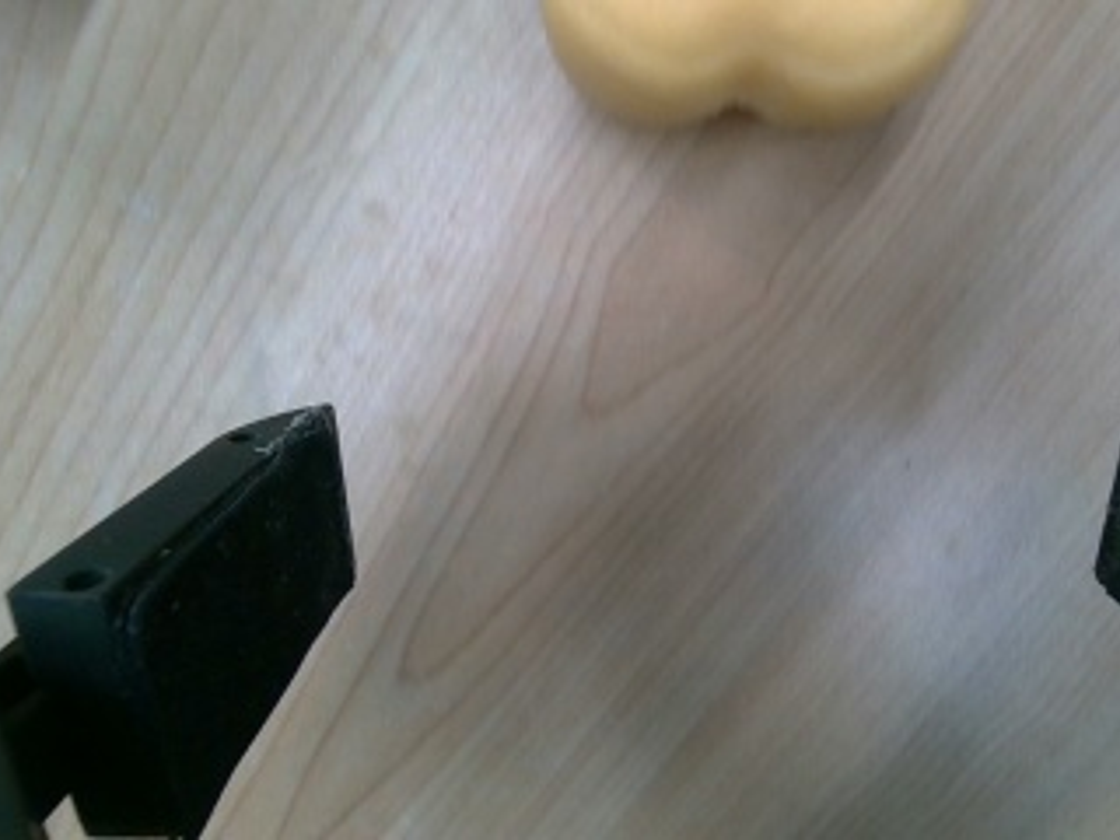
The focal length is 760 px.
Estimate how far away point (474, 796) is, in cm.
14.1
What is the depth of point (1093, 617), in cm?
13.2
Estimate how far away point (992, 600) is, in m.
0.131
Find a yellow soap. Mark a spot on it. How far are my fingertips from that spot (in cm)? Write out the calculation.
Where the fingertips would meet: at (712, 433), depth ≈ 11.2 cm
Yellow soap: at (810, 61), depth ≈ 9.1 cm
Ahead = object depth - fingertip depth = 9.1 - 11.2 = -2.1 cm
Right of the fingertips ≈ 1.0 cm
Down from the fingertips ≈ -4.5 cm
Straight-line distance = √(ahead² + right² + down²) = √((-2.1)² + 1.0² + (-4.5)²) = 5.1 cm
